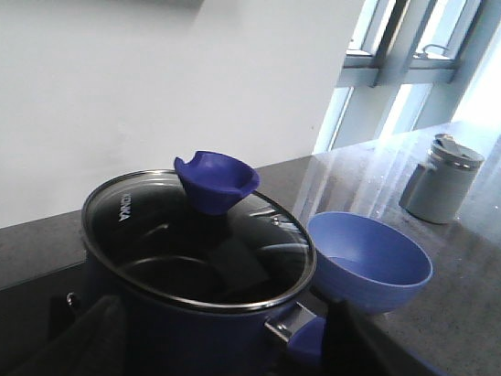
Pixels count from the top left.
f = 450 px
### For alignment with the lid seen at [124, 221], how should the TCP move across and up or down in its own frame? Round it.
Left: 7 cm; down: 5 cm.

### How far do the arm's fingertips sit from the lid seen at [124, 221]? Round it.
20 cm.

